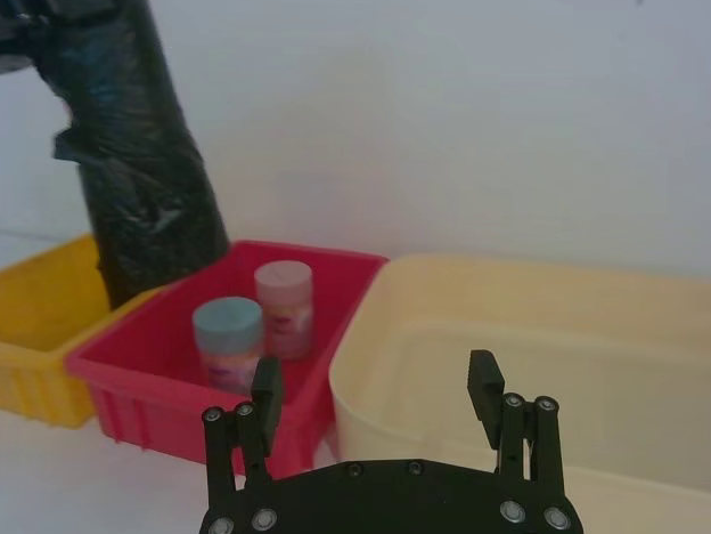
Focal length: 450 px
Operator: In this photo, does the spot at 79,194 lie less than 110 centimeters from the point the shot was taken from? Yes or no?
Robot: yes
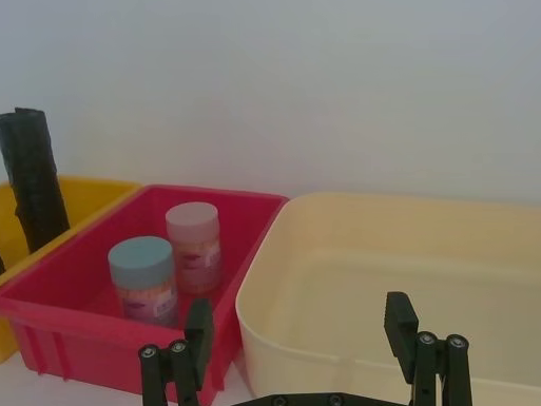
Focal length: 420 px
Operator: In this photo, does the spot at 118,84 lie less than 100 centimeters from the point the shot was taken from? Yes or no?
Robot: yes
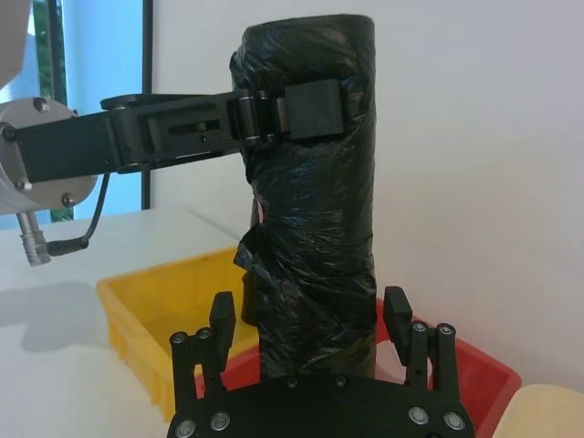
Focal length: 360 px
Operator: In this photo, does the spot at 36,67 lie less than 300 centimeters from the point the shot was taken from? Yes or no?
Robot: yes
